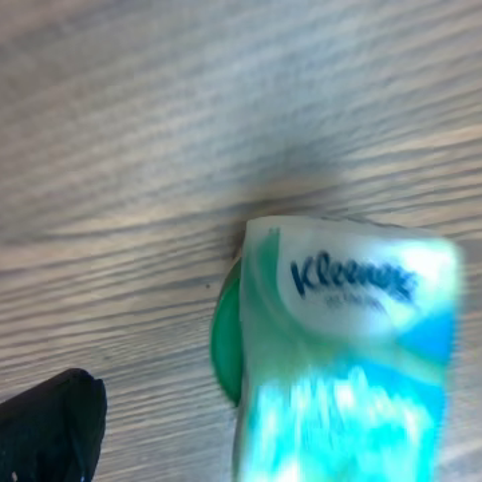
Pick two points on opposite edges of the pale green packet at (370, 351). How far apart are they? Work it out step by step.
Actual size ≈ 5.0 cm
Endpoints: (243, 348), (450, 353)
Size in pixels = √((450 − 243)² + (353 − 348)²) = 207 px
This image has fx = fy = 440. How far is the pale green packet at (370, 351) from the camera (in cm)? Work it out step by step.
Distance from the camera = focal length × actual size / size in pixels = 440 × 5.0 / 207 = 10.6 cm
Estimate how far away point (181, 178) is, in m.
0.201
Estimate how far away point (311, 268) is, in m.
0.100
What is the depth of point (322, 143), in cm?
20.3
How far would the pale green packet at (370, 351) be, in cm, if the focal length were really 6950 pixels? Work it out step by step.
Distance from the camera = focal length × actual size / size in pixels = 6950 × 5.0 / 207 = 167.9 cm
